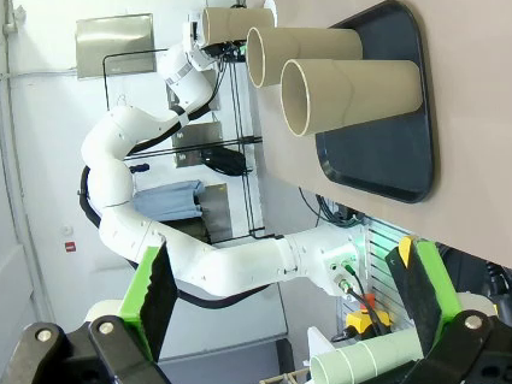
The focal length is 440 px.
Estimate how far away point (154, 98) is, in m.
4.20
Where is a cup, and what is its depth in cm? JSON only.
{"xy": [271, 47], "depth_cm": 57.0}
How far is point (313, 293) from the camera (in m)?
3.58
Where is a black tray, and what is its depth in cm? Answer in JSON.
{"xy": [381, 157], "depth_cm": 62.5}
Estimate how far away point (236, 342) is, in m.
4.43
